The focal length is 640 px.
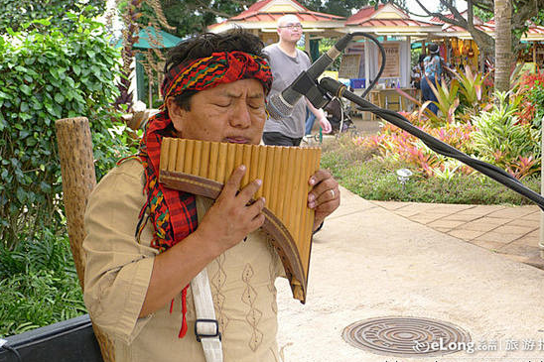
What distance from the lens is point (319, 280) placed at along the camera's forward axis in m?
4.69

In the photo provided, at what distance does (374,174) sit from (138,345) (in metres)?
7.40

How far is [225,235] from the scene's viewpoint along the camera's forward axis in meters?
1.40

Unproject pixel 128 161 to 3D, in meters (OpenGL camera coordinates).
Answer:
(-0.34, 0.05, -1.52)

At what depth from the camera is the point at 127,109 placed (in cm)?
559

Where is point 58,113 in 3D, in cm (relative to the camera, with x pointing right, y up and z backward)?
(-134, 42, -405)

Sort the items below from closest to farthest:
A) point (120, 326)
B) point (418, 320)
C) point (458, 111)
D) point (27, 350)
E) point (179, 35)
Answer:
point (120, 326)
point (27, 350)
point (418, 320)
point (458, 111)
point (179, 35)

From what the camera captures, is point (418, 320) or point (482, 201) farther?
point (482, 201)

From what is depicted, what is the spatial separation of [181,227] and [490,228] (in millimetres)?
5084

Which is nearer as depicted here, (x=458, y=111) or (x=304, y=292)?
(x=304, y=292)

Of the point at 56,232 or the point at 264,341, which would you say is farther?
the point at 56,232

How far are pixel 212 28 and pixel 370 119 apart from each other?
222 inches

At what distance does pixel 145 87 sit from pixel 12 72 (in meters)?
14.6

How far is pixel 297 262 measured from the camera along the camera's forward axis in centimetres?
162

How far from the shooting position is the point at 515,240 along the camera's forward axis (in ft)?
18.2

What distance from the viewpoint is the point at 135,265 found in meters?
1.38

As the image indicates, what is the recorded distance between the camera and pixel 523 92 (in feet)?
29.2

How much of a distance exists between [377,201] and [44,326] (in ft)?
16.7

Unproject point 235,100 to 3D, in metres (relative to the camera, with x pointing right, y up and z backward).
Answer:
(-0.09, 0.20, -1.58)

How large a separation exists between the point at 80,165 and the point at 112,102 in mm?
1597

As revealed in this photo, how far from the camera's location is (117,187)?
1451 millimetres

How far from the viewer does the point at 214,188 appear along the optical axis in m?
1.44

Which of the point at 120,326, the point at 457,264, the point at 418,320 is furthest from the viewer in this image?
the point at 457,264
